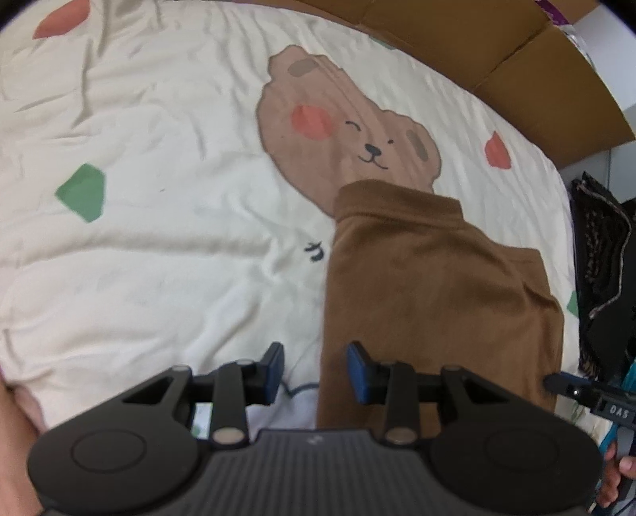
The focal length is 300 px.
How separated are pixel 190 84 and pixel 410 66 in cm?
28.3

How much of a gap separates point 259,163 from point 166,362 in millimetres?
150

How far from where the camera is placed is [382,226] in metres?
0.20

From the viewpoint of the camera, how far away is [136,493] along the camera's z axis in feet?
0.12

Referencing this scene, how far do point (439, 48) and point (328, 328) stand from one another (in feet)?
1.45

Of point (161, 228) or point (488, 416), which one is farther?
point (161, 228)

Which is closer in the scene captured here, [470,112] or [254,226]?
[254,226]

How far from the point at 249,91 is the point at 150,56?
11.6 centimetres

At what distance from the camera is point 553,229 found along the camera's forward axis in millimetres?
336

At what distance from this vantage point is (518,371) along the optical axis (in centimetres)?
23.1

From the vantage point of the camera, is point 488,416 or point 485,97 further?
point 485,97

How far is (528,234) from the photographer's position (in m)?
0.30

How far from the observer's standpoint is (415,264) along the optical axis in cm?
20.9

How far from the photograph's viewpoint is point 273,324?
18.0cm

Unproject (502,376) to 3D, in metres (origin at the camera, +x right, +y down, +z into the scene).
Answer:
(0.174, 0.093, 0.223)

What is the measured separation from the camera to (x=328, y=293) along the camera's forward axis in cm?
18.9

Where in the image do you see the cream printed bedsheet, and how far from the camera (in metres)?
[159, 238], 0.166 metres

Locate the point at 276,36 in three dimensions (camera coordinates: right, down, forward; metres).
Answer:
(-0.045, -0.263, 0.236)

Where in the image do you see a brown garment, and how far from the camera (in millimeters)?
[433,302], 209 millimeters
